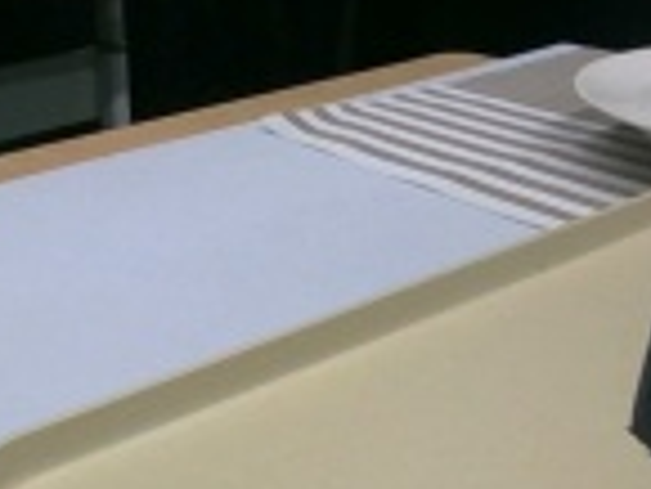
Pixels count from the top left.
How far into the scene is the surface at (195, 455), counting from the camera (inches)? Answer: about 11.2in
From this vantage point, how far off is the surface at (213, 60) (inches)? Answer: about 84.8in
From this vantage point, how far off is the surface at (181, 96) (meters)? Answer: about 2.142m
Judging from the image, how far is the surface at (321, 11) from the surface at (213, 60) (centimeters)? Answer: about 28.0cm
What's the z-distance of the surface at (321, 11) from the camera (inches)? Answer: about 89.0in
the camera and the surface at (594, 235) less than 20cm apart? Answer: no
